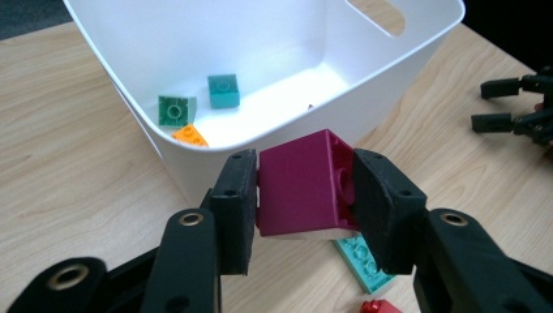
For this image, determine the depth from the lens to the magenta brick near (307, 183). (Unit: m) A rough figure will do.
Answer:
0.10
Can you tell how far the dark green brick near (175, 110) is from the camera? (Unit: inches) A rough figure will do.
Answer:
11
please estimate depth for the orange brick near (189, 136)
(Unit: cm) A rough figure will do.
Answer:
27
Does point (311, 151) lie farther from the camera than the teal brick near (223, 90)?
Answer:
no
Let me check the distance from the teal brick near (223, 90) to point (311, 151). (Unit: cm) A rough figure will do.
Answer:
23
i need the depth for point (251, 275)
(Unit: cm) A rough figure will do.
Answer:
24
